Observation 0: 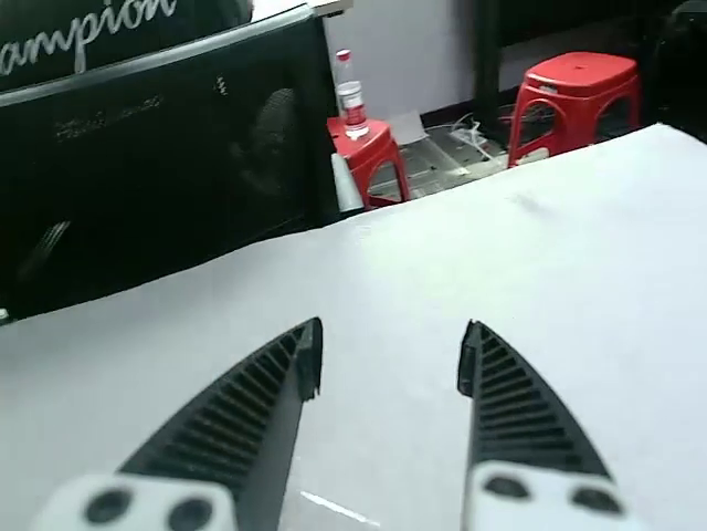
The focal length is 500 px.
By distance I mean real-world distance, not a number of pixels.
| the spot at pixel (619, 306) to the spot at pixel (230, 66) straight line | 35 cm |
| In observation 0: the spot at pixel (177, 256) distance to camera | 55 cm |
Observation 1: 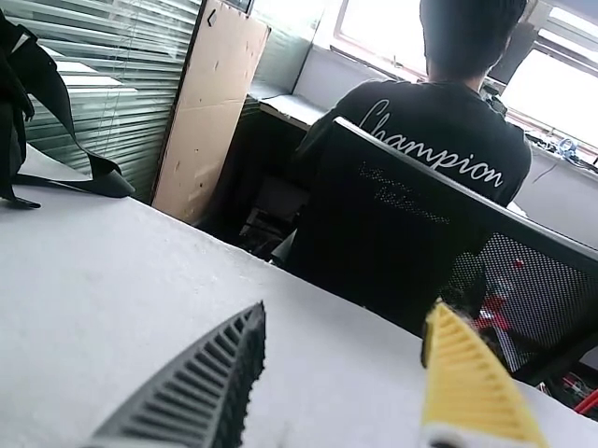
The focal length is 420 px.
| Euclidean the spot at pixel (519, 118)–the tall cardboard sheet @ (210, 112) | 190 cm |
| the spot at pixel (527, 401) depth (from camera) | 48 cm |
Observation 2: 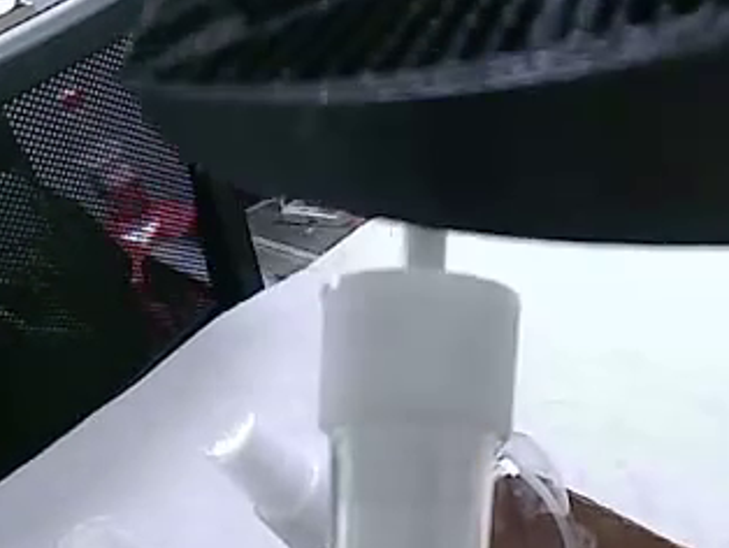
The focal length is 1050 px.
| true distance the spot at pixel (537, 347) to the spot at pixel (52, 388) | 31 cm |
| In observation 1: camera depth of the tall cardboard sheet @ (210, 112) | 120 cm |
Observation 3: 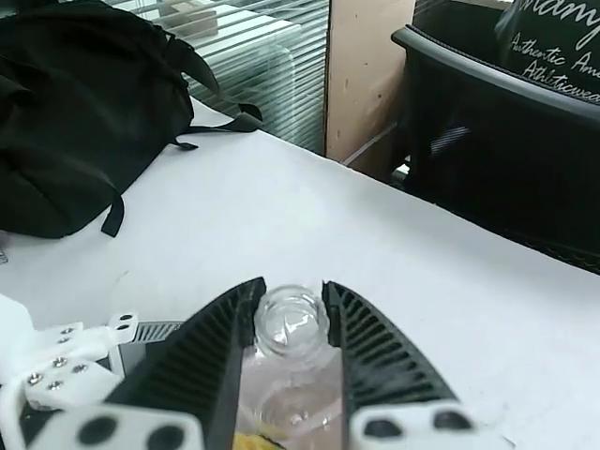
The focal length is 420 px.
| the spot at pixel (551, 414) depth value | 38 cm |
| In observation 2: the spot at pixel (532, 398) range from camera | 46 cm |
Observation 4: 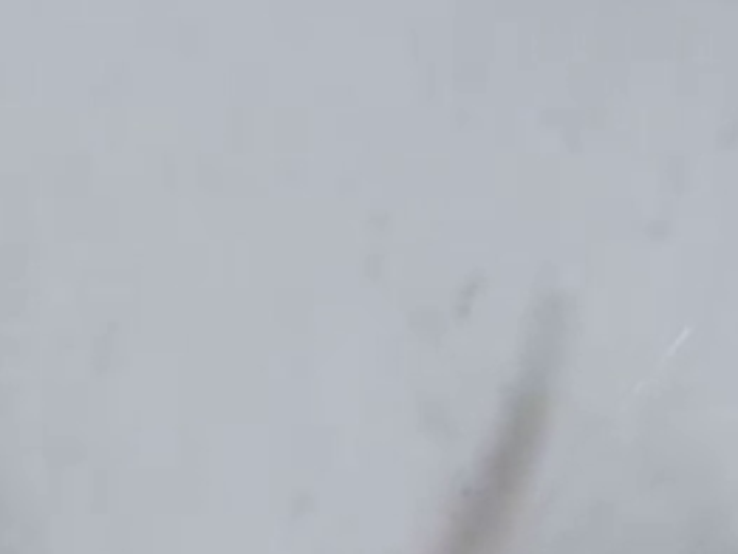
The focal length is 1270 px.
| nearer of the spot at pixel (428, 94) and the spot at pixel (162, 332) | the spot at pixel (162, 332) |
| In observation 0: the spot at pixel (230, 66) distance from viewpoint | 40 cm |
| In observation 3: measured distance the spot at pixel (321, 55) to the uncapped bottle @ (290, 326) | 120 cm |
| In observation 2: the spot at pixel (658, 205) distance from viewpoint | 8 cm |
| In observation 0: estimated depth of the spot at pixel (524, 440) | 9 cm |
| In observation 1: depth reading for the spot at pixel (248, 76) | 135 cm |
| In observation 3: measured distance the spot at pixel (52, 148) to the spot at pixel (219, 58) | 57 cm |
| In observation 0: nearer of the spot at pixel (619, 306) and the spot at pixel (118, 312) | the spot at pixel (619, 306) |
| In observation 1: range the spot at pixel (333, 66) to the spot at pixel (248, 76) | 84 cm |
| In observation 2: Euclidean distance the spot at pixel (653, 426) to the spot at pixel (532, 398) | 6 cm |
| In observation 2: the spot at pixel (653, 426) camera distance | 42 cm |
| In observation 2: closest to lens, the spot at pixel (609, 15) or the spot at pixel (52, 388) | the spot at pixel (609, 15) |
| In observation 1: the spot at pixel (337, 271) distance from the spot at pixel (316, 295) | 13 cm |
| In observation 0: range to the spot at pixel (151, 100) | 39 cm |
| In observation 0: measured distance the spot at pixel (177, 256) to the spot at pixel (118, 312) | 10 cm |
